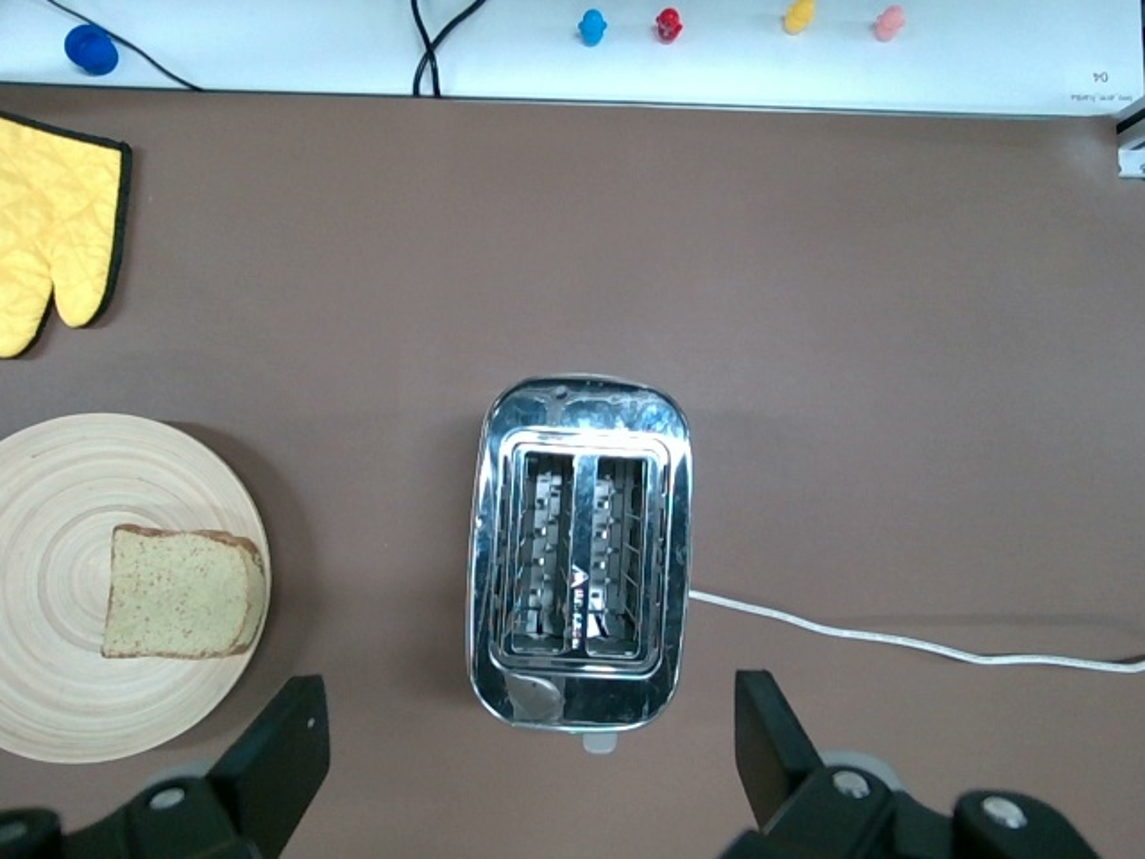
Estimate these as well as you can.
Of the two, the toaster and the plate, the one nearest the camera is the toaster.
Taking its longest dimension, the toaster measures about 25.0 cm.
The physical width of the toaster comes out to 15.7 cm.
